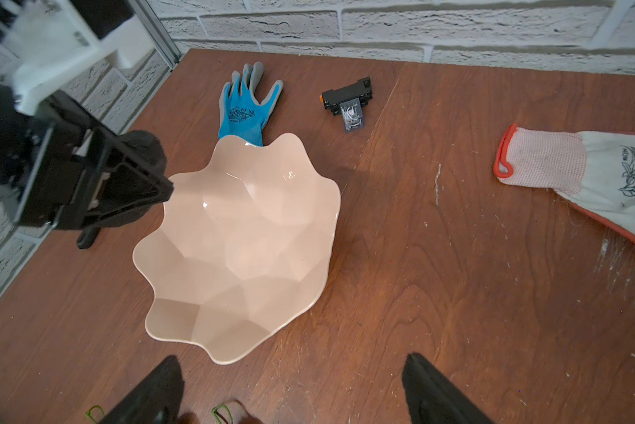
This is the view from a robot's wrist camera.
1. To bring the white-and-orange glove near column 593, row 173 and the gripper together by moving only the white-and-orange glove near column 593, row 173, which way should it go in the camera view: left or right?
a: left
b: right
a
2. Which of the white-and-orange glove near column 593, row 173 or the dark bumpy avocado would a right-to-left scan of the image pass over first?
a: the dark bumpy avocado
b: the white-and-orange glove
b
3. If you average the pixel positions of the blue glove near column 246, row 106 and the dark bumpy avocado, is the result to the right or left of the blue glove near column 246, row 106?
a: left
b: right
a
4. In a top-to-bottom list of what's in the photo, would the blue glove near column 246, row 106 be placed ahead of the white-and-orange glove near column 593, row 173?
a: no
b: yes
b
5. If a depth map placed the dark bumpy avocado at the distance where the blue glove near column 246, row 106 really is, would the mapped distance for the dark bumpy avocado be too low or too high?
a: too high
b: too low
a
